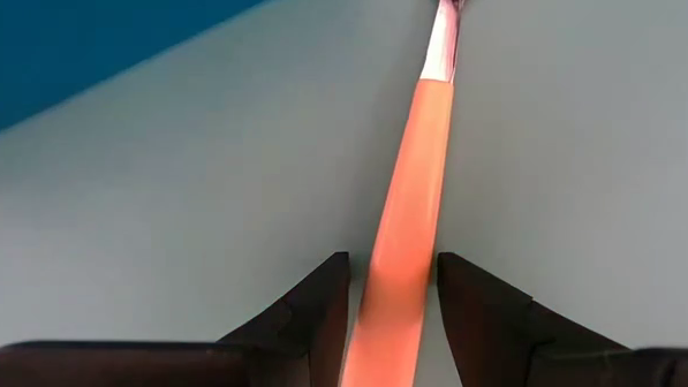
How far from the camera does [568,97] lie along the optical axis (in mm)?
103

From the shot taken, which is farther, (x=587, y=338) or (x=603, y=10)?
(x=603, y=10)

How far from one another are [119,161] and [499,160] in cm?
11.1

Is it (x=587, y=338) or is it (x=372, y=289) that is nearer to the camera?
(x=587, y=338)

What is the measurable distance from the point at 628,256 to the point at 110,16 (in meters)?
0.148

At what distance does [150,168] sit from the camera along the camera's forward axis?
11.2cm

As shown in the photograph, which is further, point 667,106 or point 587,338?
point 667,106

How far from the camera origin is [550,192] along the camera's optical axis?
103mm

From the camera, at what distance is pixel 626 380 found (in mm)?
39

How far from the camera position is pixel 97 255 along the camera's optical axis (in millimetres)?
113

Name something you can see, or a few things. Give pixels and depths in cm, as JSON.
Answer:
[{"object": "orange-gold handle", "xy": [382, 302], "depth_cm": 9.8}]

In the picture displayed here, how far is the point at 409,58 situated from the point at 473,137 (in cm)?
2.9

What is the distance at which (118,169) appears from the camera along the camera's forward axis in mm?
112

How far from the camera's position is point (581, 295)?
102mm

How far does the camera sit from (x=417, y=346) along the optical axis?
9.9 cm

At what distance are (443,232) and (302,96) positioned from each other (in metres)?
0.056

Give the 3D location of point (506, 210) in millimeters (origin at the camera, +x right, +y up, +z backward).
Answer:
(46, -5, -104)

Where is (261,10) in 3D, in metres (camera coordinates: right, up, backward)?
(-0.024, 0.053, -0.109)
